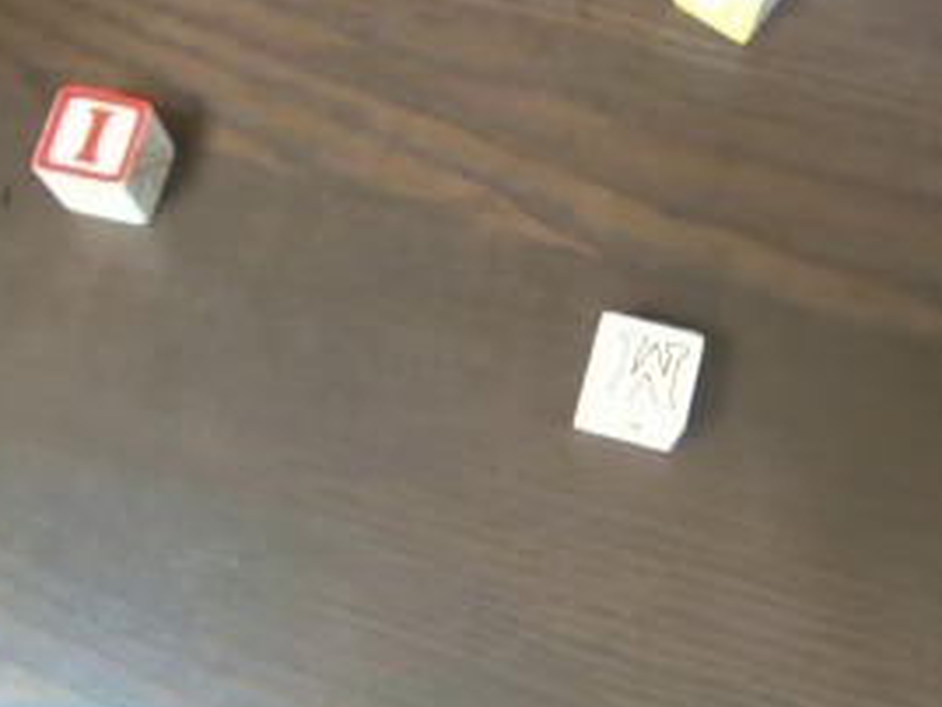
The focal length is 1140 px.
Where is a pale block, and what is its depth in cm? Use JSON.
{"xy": [646, 362], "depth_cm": 32.5}
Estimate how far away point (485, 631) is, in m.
0.34
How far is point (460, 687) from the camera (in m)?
0.33
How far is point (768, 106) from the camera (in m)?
0.38
